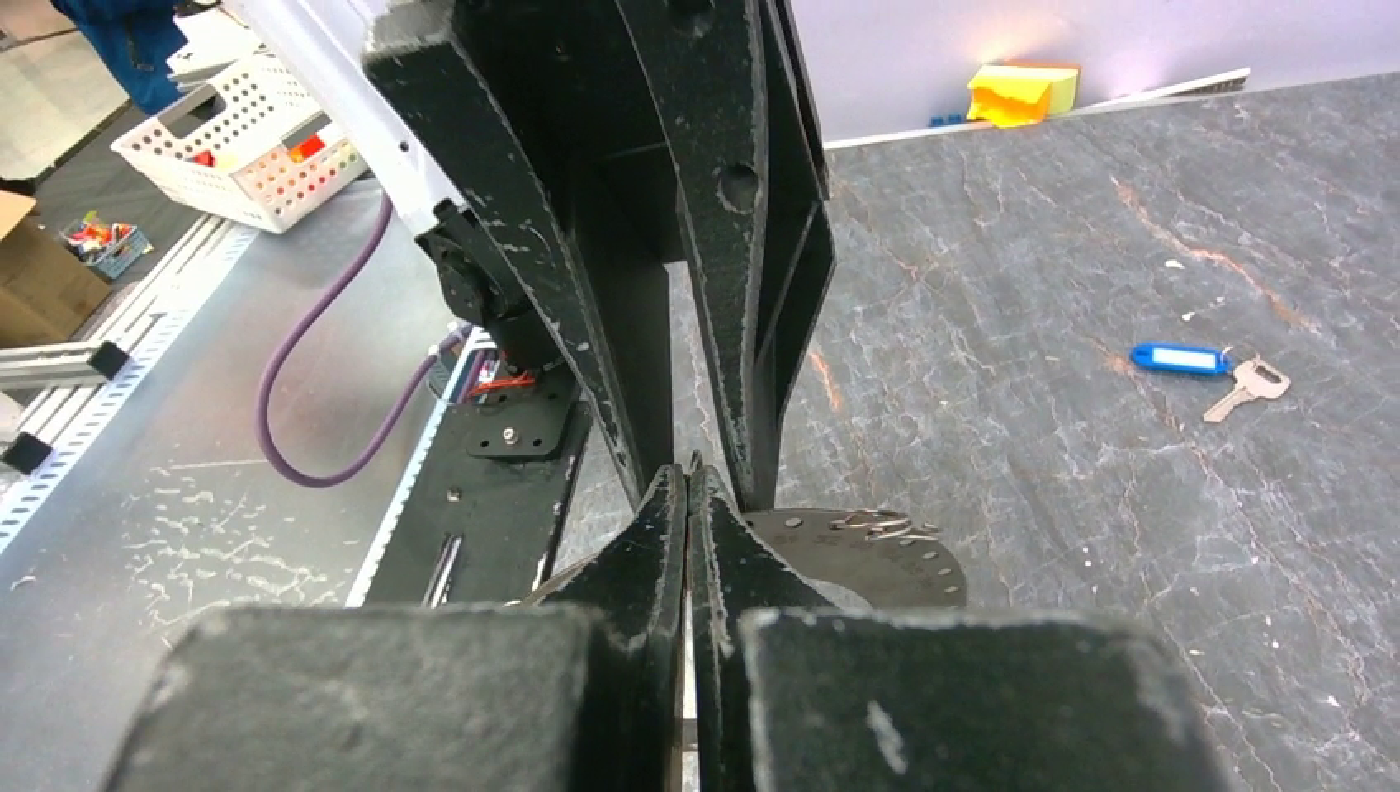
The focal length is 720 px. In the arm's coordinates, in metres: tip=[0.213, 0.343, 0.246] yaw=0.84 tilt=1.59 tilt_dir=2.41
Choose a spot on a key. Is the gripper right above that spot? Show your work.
Key: pixel (1262, 383)
Going straight down, the gripper lands at: (800, 761)
Error right in the image ≈ 0.272 m
Error up in the image ≈ 0.174 m
Image right, in the arm's axes = (cos(yaw), sin(yaw)) = (cos(0.84), sin(0.84)) = (0.667, 0.745)
Image up, in the arm's axes = (-sin(yaw), cos(yaw)) = (-0.745, 0.667)
Move = error right · image right + error up · image up = 0.272 · (0.667, 0.745) + 0.174 · (-0.745, 0.667) = (0.052, 0.319) m
Goal = tip + move = (0.213, 0.343) + (0.052, 0.319) = (0.265, 0.662) m
Length of the move = √(0.052² + 0.319²) = 0.323 m
Lined up (within 0.02 m)? 0.323 ≥ 0.02, so no
